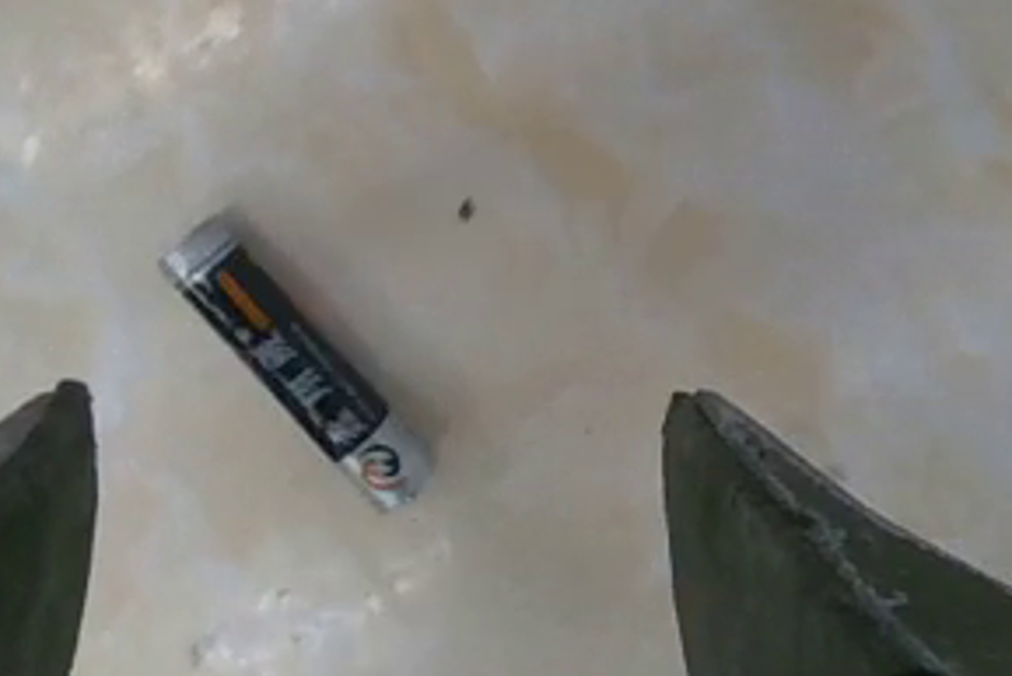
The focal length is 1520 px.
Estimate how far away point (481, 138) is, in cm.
18.6
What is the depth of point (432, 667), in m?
0.203
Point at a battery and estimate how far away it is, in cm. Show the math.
Pixel: (225, 281)
Edges: (190, 237), (410, 495)
Apparent size = sqrt((410 - 190)^2 + (495 - 237)^2) = 339 px
Physical size ≈ 4.4 cm
Distance from the camera = focal length * physical size / apparent size = 1520 * 4.4 / 339 = 19.7 cm
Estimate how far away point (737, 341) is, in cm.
18.8
